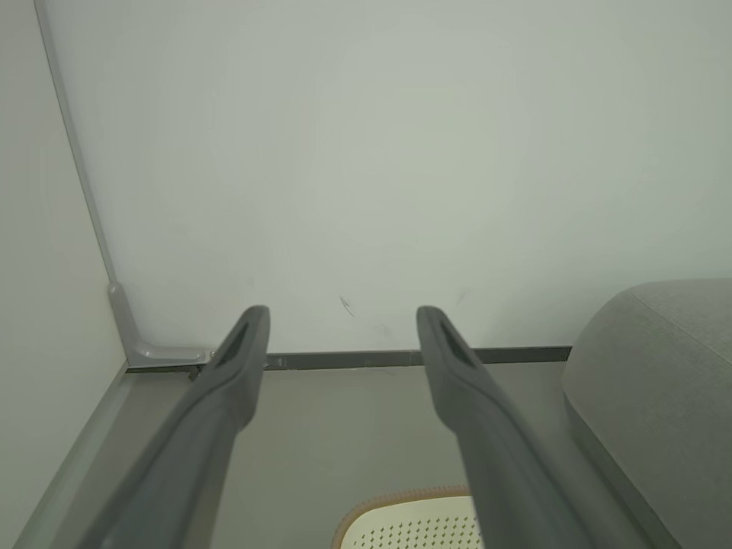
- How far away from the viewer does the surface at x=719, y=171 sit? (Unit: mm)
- Estimated at 827 millimetres.
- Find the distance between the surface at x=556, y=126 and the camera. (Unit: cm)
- It's about 76.5 centimetres away.
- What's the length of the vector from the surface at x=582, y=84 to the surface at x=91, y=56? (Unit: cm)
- It comes to 92.6 centimetres.
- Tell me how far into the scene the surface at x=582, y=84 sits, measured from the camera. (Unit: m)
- The camera is 0.733 metres from the surface at x=582, y=84.
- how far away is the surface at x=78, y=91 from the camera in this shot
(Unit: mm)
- 679 millimetres, roughly.
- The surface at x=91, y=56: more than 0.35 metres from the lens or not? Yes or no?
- yes
